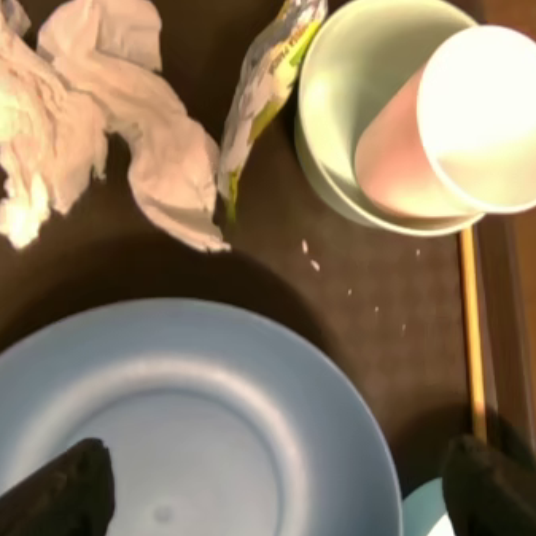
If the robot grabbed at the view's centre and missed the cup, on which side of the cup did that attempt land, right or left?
left
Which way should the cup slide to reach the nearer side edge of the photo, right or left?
right
